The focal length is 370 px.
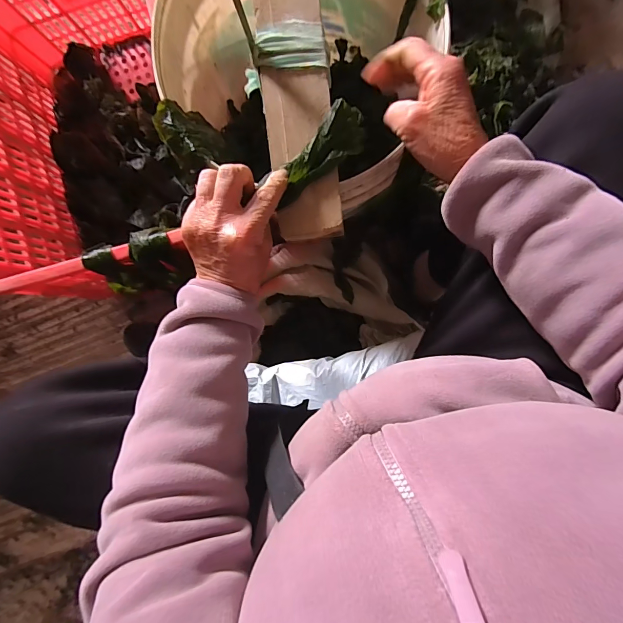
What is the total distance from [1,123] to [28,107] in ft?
0.355

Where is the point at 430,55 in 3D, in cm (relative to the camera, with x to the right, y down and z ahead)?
(9.2, -19.6, 29.3)

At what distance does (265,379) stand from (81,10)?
77.8cm

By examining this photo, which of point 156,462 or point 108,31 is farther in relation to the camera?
point 108,31

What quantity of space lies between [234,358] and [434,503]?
0.199 meters

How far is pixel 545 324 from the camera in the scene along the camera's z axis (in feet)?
0.954

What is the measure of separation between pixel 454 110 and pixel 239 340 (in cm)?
24.7

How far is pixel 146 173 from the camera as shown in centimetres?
68.4

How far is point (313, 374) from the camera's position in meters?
0.479

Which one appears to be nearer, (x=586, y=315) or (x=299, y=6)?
(x=586, y=315)

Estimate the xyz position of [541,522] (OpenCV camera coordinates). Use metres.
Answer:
(0.084, 0.077, 0.131)

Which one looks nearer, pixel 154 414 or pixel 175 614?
pixel 175 614

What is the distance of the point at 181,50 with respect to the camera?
45.8 centimetres

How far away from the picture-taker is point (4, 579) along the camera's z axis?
0.802m

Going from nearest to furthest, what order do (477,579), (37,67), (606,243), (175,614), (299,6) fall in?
1. (477,579)
2. (175,614)
3. (606,243)
4. (299,6)
5. (37,67)

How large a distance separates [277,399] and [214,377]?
0.213m

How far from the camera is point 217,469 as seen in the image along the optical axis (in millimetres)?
278

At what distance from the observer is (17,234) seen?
0.600 m

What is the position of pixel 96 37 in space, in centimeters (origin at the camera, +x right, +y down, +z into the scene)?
(-42.8, -54.3, 77.9)

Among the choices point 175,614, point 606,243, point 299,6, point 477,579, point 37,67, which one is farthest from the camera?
point 37,67

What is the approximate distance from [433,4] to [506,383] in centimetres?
40.1

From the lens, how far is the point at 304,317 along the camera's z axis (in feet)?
1.955

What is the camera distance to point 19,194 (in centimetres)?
63.0
